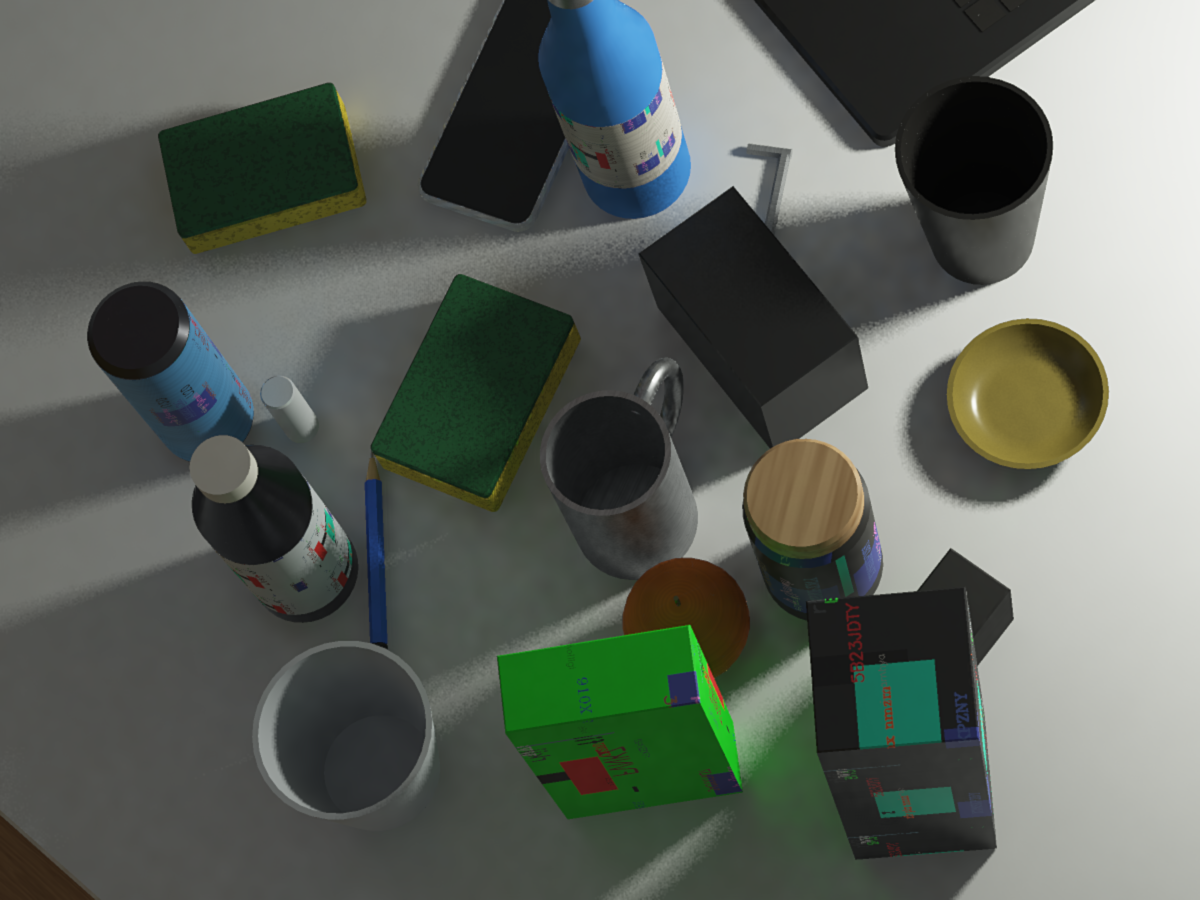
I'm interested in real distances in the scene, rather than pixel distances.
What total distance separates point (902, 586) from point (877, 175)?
0.758 ft

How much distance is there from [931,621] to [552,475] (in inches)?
10.29

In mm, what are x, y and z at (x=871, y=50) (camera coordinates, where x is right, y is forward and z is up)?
(147, 1682, 216)

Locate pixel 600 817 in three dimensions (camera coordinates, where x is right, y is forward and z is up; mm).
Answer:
(0, 1574, -186)

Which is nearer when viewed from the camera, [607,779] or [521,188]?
[607,779]

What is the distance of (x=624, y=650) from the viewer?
141.8 cm

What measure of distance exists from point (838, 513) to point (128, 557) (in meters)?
0.41

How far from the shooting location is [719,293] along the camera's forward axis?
157.9cm

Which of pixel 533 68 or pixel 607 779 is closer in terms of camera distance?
pixel 607 779

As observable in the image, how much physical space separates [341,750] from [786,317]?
319 millimetres

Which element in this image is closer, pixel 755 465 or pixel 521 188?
pixel 755 465

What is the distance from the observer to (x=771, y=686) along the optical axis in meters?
1.58

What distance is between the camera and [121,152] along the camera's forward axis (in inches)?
68.72

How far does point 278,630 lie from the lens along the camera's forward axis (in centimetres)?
163.5

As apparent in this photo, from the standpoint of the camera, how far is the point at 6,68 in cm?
177.5

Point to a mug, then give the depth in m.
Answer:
[618,469], 1.632 m

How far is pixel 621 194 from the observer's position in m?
1.65

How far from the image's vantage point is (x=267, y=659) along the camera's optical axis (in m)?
1.63
